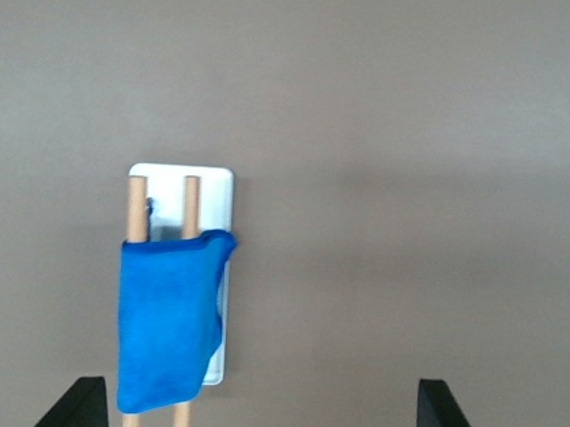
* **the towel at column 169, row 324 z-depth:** 18.4in
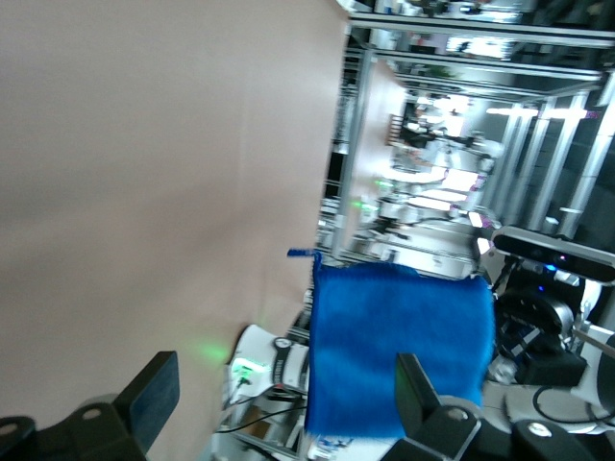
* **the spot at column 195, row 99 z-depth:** 23.7in
